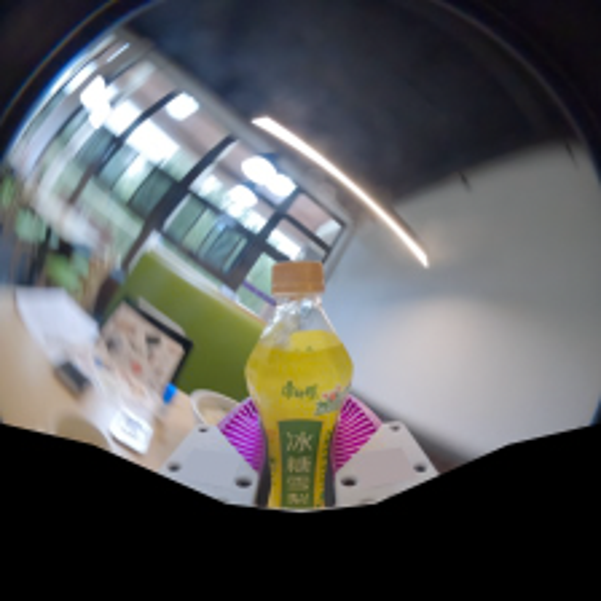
Prompt: Is the point at x=411, y=427 farther from the camera than the point at x=135, y=452? Reply YES or NO.
Response: YES

Prompt: how far the point at x=379, y=409 from the spot at x=140, y=350
Answer in cm. Just the number.
Response: 122.8

Prompt: Tell me the distance between the camera and the spot at x=140, y=350. Answer in cm. Just the number.
Response: 52.2

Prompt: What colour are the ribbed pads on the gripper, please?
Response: The ribbed pads on the gripper are bright purple or magenta.

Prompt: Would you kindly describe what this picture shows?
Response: A tilted wide-angle view shows a gripper around a clear bottle of yellow drink with a green label and an orange-brown cap, with a blurry table, a green panel and windows behind it.

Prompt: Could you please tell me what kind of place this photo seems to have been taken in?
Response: It appears to be an indoor space like an office, with a table, large windows and ceiling lights.

